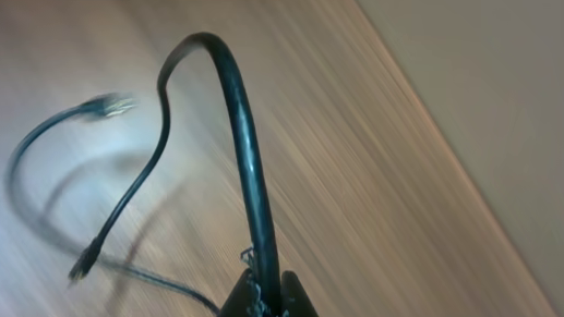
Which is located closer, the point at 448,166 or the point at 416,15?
the point at 416,15

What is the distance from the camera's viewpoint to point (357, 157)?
41.8 cm

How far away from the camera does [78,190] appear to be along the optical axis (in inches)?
12.47

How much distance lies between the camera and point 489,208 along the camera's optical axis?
46.1 cm

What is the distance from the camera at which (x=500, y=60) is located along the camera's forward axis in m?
0.367

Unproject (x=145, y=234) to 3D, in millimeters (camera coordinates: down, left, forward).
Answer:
(71, 128, 326)

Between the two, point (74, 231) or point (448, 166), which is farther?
point (448, 166)

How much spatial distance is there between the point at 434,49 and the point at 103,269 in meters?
0.423

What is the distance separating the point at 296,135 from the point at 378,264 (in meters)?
0.170

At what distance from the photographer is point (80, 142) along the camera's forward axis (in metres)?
0.327

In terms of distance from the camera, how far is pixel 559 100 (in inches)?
13.41

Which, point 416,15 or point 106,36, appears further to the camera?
point 416,15

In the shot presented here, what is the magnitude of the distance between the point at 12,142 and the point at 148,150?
117 millimetres

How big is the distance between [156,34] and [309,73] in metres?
0.177

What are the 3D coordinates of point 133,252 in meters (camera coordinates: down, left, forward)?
(0.086, 0.136, 0.319)

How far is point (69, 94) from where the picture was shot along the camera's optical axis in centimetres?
33.5

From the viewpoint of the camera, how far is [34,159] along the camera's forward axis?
1.021 feet

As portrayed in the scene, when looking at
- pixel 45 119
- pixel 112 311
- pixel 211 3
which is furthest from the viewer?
pixel 211 3

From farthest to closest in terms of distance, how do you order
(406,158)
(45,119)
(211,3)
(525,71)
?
1. (406,158)
2. (211,3)
3. (525,71)
4. (45,119)

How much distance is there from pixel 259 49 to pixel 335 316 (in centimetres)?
30.6

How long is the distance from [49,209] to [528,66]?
1.534 ft

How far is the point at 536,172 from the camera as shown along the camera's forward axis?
1.291 feet

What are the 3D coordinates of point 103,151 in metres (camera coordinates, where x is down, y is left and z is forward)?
(-0.006, 0.170, 0.331)
